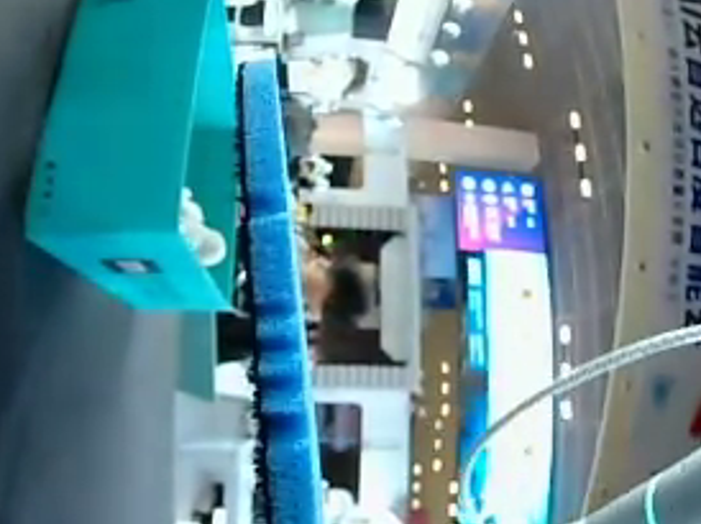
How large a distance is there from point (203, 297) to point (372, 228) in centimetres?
579.2

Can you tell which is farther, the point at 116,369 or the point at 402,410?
the point at 402,410

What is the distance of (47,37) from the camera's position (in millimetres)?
403

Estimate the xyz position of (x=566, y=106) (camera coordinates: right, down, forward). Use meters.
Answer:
(2.741, -2.053, 6.348)

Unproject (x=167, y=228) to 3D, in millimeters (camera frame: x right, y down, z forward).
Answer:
(-141, -28, 405)

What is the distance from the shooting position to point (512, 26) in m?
6.805

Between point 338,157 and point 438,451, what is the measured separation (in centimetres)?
375.4

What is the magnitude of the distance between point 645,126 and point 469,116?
2702mm

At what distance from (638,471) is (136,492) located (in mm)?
5424

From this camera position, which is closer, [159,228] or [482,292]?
[159,228]

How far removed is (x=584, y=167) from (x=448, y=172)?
1.717m

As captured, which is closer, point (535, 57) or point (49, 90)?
point (49, 90)

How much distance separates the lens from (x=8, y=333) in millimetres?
369

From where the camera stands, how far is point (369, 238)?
6.390m

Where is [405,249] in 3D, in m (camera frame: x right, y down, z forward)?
(0.660, -0.159, 6.506)

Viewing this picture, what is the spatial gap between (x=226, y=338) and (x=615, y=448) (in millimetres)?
4627

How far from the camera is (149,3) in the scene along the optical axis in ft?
1.508

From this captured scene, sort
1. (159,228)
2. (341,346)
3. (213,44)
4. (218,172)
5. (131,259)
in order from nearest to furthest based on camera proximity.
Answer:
(159,228)
(131,259)
(213,44)
(218,172)
(341,346)

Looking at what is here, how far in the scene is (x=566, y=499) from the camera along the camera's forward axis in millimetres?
5723

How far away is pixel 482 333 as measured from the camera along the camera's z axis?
648.0cm

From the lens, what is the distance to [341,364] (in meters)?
6.232

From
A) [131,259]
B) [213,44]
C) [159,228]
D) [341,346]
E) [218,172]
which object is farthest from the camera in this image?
[341,346]

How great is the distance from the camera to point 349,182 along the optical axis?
6.466m
